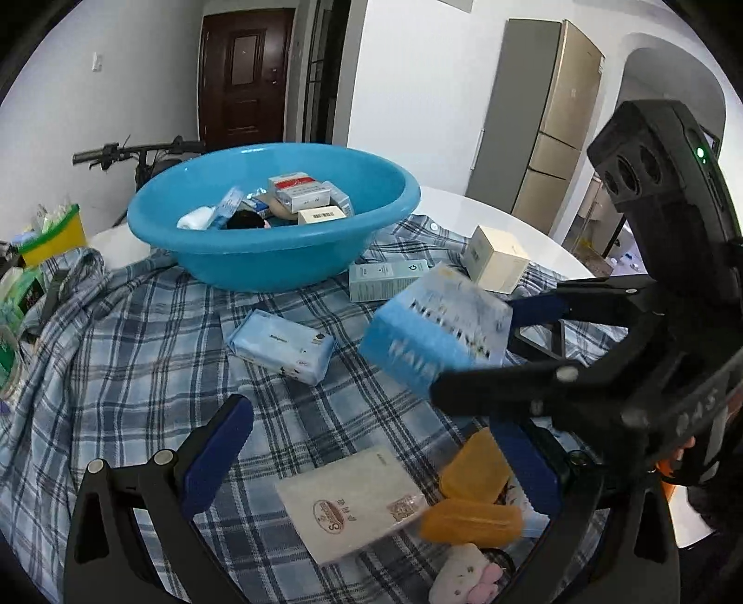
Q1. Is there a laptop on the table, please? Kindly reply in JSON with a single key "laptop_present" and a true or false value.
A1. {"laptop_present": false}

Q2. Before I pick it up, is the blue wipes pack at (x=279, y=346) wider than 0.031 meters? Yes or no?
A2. Yes

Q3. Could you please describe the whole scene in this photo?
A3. A table covered with a plaid cloth holds a basin filled with small packages, with more boxes, packets and orange objects spread around it. Black gripper parts are in the foreground. Behind the table are a dark brown door, bicycle handlebars and a tall refrigerator against pale walls.

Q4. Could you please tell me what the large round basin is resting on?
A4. The basin is resting on the table, on top of the plaid cloth.

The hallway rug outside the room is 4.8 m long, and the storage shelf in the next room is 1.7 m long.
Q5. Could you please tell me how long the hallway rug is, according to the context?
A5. The hallway rug is 4.8 m long.

